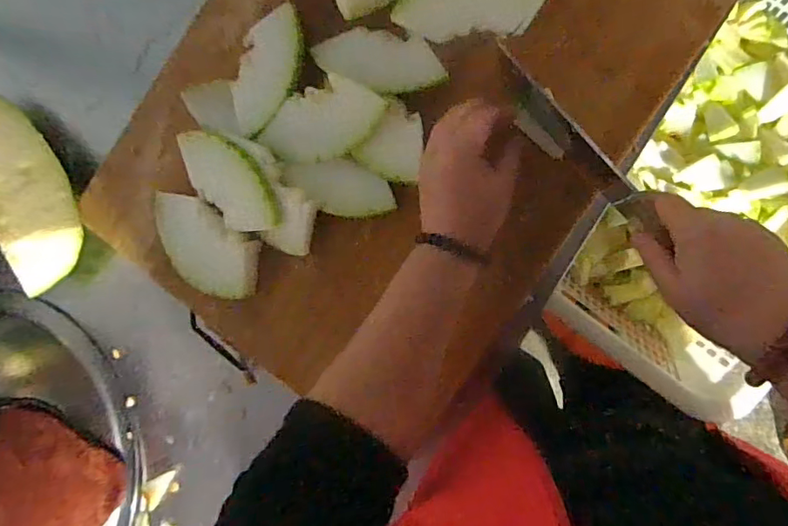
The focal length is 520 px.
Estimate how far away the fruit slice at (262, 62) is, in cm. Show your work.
Opposite edges: (286, 1), (249, 138)
Real size: about 13.7 cm
Size in the image = sqrt((286 - 249)^2 + (138 - 1)^2) = 142 px
Depth = focal length * real size / size in the image = 520 * 13.7 / 142 = 50.2 cm
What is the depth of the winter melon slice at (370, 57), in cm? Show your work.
Opposite edges: (313, 46), (448, 76)
Real size: about 13.1 cm
Size in the image = sqrt((448 - 313)^2 + (76 - 46)^2) = 138 px
Depth = focal length * real size / size in the image = 520 * 13.1 / 138 = 49.4 cm
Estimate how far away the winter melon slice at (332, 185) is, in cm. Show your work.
Opposite edges: (287, 185), (389, 185)
Real size: about 9.7 cm
Size in the image = 389 - 287 = 102 px
Depth = focal length * real size / size in the image = 520 * 9.7 / 102 = 49.5 cm
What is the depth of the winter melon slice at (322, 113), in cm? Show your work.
Opposite edges: (352, 80), (286, 162)
Real size: about 9.9 cm
Size in the image = sqrt((352 - 286)^2 + (162 - 80)^2) = 105 px
Depth = focal length * real size / size in the image = 520 * 9.9 / 105 = 49.0 cm
